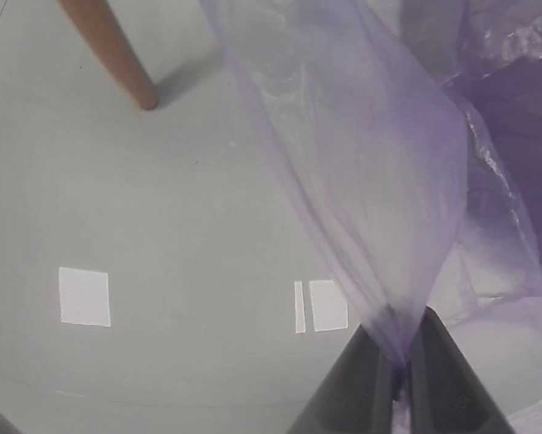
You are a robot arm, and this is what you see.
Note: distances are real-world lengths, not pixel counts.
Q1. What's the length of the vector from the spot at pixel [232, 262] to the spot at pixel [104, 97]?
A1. Estimated: 22.1 cm.

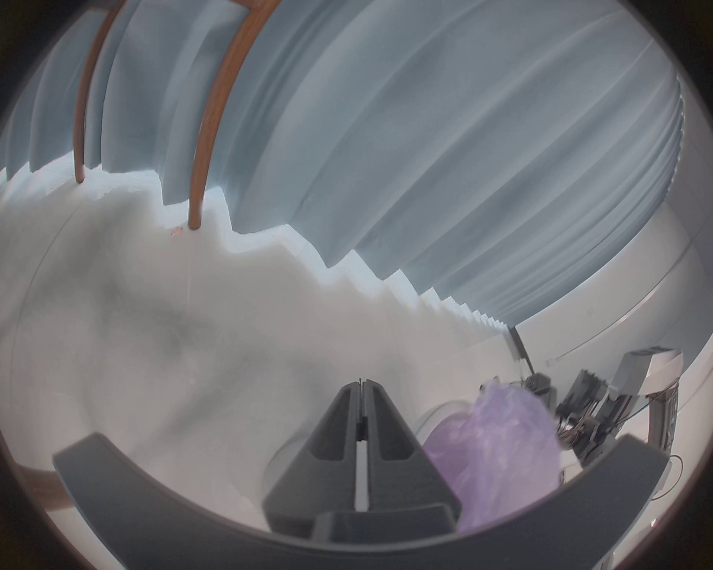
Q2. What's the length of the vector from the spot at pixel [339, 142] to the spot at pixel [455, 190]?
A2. Estimated: 25.8 cm.

